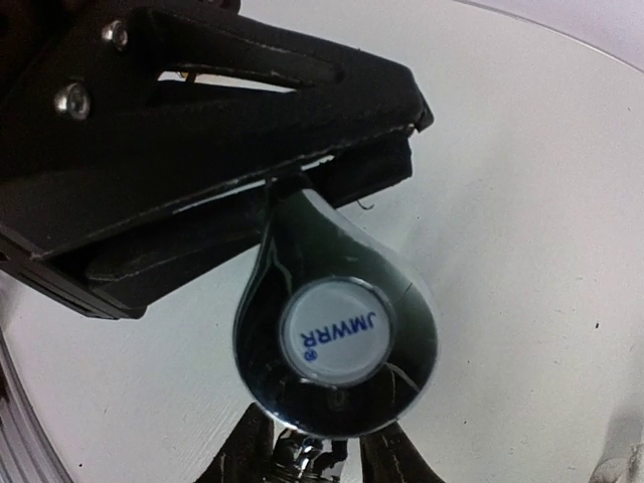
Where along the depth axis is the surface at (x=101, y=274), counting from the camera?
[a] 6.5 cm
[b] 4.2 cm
a

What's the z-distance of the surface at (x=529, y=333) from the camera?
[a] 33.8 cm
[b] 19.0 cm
b

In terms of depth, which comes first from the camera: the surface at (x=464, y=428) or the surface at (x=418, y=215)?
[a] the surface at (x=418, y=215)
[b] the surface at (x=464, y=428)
b

